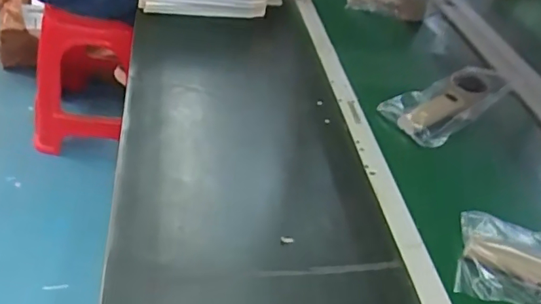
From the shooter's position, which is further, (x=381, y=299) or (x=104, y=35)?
(x=104, y=35)

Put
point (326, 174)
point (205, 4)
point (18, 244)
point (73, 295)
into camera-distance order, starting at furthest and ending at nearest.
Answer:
1. point (18, 244)
2. point (73, 295)
3. point (205, 4)
4. point (326, 174)

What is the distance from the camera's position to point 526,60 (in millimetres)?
1526

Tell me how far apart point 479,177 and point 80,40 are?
107.6cm

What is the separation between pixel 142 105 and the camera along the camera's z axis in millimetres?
721

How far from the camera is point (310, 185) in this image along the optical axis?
661mm

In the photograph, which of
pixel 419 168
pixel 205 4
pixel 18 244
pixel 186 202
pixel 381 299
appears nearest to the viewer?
pixel 381 299

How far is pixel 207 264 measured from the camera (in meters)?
0.531

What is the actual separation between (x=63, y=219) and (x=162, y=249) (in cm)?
101.9

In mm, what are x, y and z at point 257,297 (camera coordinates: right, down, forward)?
(-12, 138, 500)

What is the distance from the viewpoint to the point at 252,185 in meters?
0.668

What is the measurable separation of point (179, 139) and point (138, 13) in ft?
1.219

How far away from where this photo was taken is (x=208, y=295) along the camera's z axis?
498 millimetres

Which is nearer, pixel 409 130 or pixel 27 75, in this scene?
pixel 409 130

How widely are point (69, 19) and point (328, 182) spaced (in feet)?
3.319

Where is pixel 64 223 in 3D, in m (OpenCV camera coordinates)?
(-0.562, 0.194, 1.433)

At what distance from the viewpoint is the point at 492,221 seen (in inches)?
22.93

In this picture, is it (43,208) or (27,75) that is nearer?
(43,208)

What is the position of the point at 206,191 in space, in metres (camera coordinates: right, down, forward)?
(-0.076, 0.047, 0.624)

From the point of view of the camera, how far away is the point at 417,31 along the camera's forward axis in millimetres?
1089

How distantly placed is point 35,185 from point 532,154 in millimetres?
1461

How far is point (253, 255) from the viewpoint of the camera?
0.547 m

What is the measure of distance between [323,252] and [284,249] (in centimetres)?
4.1
